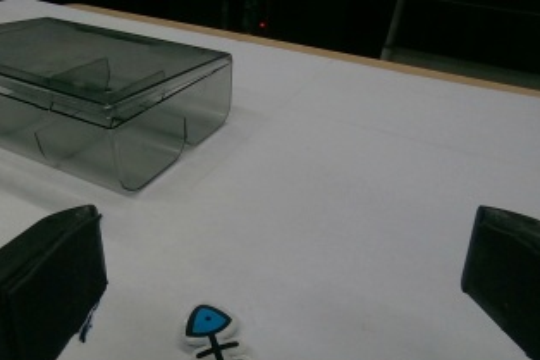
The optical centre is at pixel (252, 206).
- camera frame is x right, y down, z forward. where is the small blue fish-bone sticker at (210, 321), in meters?
= (-0.016, 0.044, 0.145)
- In the camera's frame, with x right, y down, z forward, what is the (x, y, z) position of the lid in meters?
= (-0.193, -0.123, 0.287)
